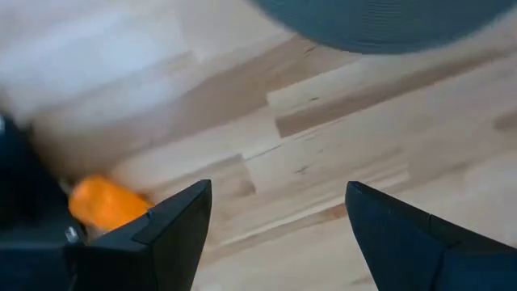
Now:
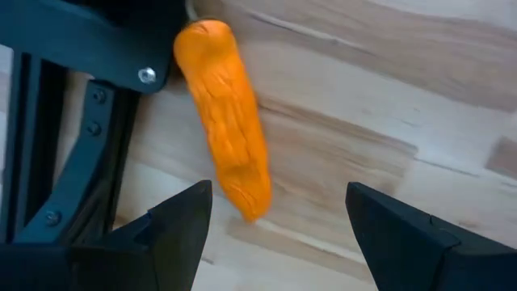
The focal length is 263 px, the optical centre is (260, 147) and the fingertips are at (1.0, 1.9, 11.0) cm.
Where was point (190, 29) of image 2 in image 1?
[71, 199]
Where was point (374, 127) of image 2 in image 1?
[211, 162]
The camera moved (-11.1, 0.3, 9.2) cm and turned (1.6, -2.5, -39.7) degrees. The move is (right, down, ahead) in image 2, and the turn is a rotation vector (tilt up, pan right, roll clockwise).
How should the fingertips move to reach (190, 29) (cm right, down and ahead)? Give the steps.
Same point in image 1: (71, 199)
Lens distortion: small
Without the rotation = (71, 199) rotated by (-1.6, 2.5, 39.7) degrees = (95, 79)
Parallax in x = 95 - 190 = -95 px
Pixels from centre = 95 - 260 = -165 px
Depth = (focal length * move right - pixels from centre * move ahead) / parallax = (263 * (-11.1) - (-165) * 9.2) / (-95) = (-2919.3 - (-1518)) / (-95) = -1401.3 / (-95) = 14.8 cm
Right of the camera = (x - centre x) * depth / focal length = (190 - 260) * 14.8 / 263 = -3.9 cm
Down from the camera = (y - centre y) * depth / focal length = (29 - 147) * 14.8 / 263 = -6.6 cm
Offset = (right, down, depth) - fingertips = (-3.9, -6.6, 14.8) - (1.0, 1.9, 11.0) = (-4.9, -8.5, 3.8) cm
Would closing now pinch that exact spot? no
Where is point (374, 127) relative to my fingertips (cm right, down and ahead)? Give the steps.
Same point in image 1: (211, 162)
Lens distortion: small
Without the rotation = (211, 162) rotated by (-1.6, 2.5, 39.7) degrees = (221, 138)
Parallax in x = 221 - 374 = -153 px
Pixels from centre = 221 - 260 = -39 px
Depth = (focal length * move right - pixels from centre * move ahead) / parallax = (263 * (-11.1) - (-39) * 9.2) / (-153) = (-2919.3 - (-358.8)) / (-153) = -2560.5 / (-153) = 16.7 cm
Right of the camera = (x - centre x) * depth / focal length = (374 - 260) * 16.7 / 263 = 7.2 cm
Down from the camera = (y - centre y) * depth / focal length = (127 - 147) * 16.7 / 263 = -1.3 cm
Offset = (right, down, depth) - fingertips = (7.2, -1.3, 16.7) - (1.0, 1.9, 11.0) = (6.2, -3.2, 5.7) cm
Would closing now pinch that exact spot? no
